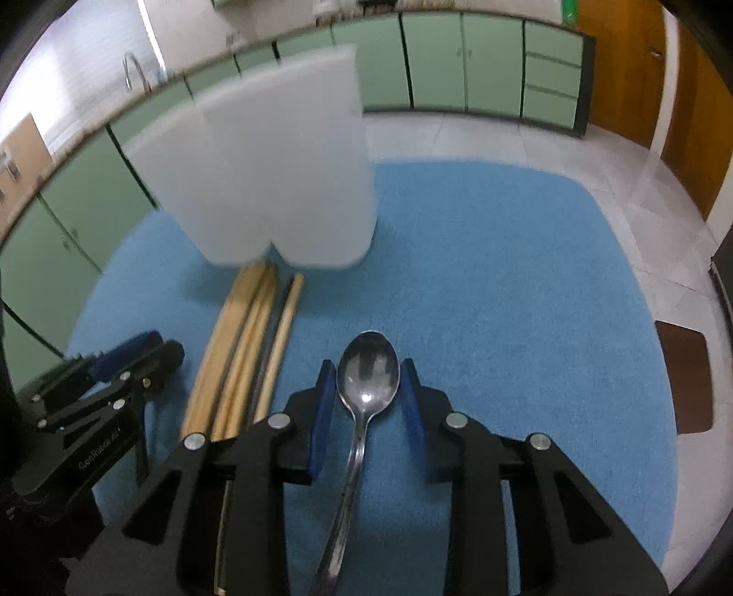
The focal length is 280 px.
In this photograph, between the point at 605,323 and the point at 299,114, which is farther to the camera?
the point at 605,323

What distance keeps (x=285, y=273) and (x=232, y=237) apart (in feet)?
0.15

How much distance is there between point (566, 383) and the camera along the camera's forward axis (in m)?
0.12

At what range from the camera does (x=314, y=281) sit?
0.612 ft

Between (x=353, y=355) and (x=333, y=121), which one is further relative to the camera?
(x=353, y=355)

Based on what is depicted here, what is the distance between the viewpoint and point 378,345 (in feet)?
0.44

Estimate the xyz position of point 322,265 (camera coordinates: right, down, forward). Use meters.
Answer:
(-0.030, -0.024, 0.191)

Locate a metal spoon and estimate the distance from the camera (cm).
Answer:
(367,394), 12.4 cm

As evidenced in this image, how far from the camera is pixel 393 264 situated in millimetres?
184

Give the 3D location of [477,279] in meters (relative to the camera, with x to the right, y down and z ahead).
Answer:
(0.069, -0.013, 0.166)

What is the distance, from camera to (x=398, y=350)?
0.15m

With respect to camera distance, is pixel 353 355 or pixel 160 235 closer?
pixel 353 355

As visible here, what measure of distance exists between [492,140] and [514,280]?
150.2 cm

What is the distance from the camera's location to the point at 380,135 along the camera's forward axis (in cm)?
142.1

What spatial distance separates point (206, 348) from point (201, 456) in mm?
129

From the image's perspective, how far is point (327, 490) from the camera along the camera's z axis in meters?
0.11

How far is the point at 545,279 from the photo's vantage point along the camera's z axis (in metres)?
0.16

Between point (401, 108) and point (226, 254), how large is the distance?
191.8 cm
